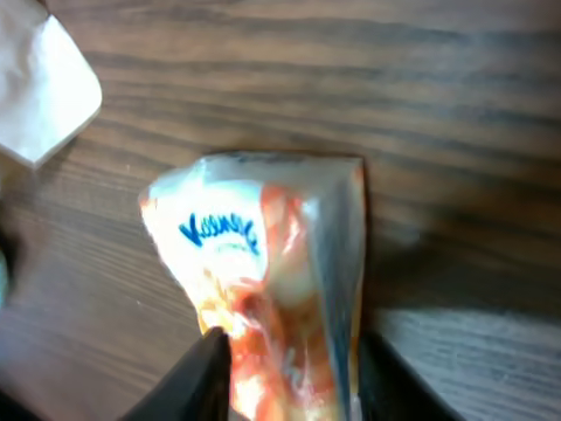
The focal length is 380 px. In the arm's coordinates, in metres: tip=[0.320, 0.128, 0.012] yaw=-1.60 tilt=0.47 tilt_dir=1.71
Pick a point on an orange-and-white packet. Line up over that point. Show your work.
Orange-and-white packet: at (272, 281)
Where the gripper would land: (303, 347)
Error right in the picture ~ -0.003 m
Error up in the picture ~ 0.025 m
Picture right, in the arm's axes = (cos(yaw), sin(yaw)) = (cos(-1.60), sin(-1.60)) = (-0.029, -1.000)
Picture up, in the arm's axes = (-sin(yaw), cos(yaw)) = (1.000, -0.029)
Move = error right * picture right + error up * picture up = -0.003 * (-0.029, -1.000) + 0.025 * (1.000, -0.029) = (0.025, 0.002) m
New position = tip + move = (0.320, 0.128) + (0.025, 0.002) = (0.345, 0.130) m
Distance to move = sqrt(0.025**2 + 0.002**2) = 0.025 m
Lined up before moving (within 0.02 m)? 0.025 >= 0.02, so no
